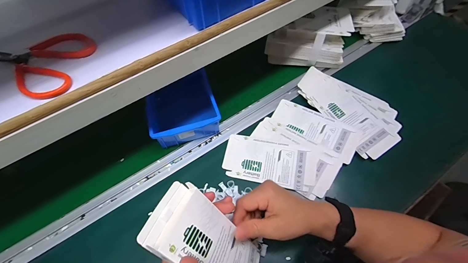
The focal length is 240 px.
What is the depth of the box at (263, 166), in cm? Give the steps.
Edge pixels: (225, 153), (315, 171)
Physical size ≈ 17.7 cm
Size in the image = √((315 − 225)² + (171 − 153)²) = 92 px
Depth = focal length × physical size / size in the image = 240 × 17.7 / 92 = 46.2 cm
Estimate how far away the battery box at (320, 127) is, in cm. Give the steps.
Edge pixels: (279, 102), (355, 149)
Physical size ≈ 18.4 cm
Size in the image = √((355 − 279)² + (149 − 102)²) = 89 px
Depth = focal length × physical size / size in the image = 240 × 18.4 / 89 = 49.6 cm
